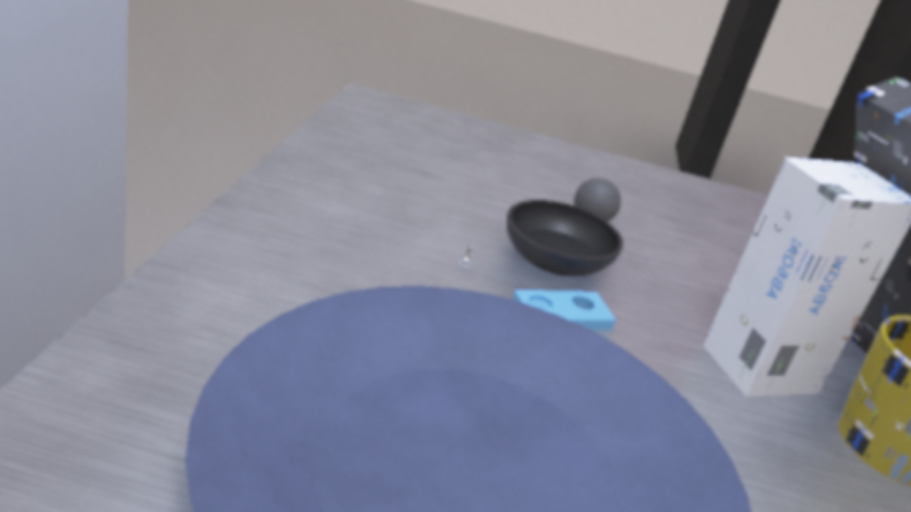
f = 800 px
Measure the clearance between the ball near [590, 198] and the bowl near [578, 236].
21 mm.
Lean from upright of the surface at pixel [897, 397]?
3 degrees.
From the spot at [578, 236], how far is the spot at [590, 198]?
40 mm.
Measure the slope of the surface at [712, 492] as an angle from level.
22 degrees.
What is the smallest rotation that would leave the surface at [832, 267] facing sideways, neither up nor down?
0 degrees.
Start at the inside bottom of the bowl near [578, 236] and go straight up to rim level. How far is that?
20 mm.
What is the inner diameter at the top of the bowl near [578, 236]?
83 mm.
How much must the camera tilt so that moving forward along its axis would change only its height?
61 degrees.
